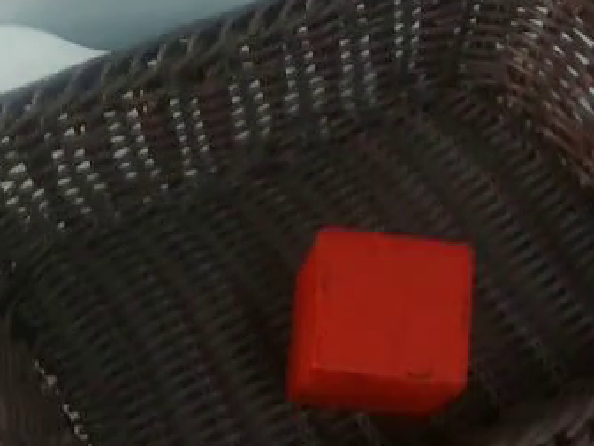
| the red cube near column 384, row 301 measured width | 5.6cm. |
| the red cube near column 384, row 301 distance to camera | 34.3cm. |
